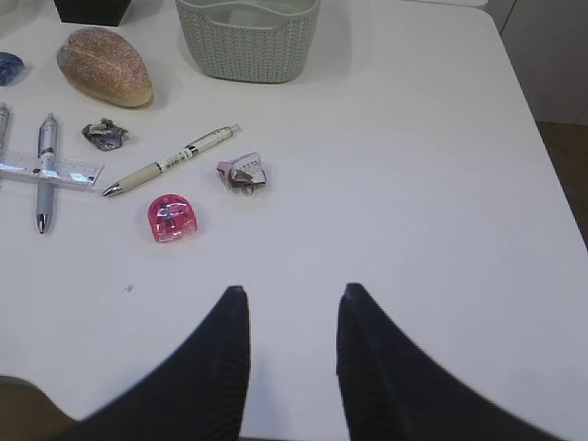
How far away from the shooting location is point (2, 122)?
0.45 metres

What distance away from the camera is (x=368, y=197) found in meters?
0.43

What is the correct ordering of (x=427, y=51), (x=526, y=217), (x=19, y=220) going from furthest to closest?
(x=427, y=51), (x=526, y=217), (x=19, y=220)

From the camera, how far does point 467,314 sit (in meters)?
0.36

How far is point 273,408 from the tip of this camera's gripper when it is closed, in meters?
0.22

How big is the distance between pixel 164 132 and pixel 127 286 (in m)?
0.17

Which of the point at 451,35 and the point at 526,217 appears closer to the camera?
the point at 526,217

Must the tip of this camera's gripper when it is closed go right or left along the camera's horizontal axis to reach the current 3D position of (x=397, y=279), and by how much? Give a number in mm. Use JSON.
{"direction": "right", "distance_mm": 85}

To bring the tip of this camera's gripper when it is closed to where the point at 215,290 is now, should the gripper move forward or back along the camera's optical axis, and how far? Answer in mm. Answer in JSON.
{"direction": "forward", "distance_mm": 237}

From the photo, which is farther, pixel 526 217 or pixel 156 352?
pixel 526 217

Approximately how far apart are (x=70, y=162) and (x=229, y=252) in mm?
178

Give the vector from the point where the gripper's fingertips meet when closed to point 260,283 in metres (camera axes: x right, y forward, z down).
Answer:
(-0.027, 0.244, 0.039)

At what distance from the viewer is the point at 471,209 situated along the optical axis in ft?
1.40

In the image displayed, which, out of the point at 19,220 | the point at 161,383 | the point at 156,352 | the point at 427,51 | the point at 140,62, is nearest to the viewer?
the point at 161,383

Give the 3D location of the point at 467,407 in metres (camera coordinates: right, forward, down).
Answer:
(0.025, 0.068, 0.030)

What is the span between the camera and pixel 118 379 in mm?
313

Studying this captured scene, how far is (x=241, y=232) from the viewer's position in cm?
39.3

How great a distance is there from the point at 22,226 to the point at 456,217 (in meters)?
0.38

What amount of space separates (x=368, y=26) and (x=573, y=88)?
120.1cm

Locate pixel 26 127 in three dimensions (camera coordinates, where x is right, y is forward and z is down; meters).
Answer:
(-0.270, 0.455, -0.076)

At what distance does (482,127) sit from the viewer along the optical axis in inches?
19.61

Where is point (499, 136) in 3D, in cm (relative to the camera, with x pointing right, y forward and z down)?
(22.0, 49.0, -7.2)

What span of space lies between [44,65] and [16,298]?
0.30m

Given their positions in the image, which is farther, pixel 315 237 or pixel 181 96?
pixel 181 96

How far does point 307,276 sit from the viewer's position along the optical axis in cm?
37.1

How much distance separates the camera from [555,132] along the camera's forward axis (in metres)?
1.61

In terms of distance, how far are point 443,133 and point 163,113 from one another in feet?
0.99
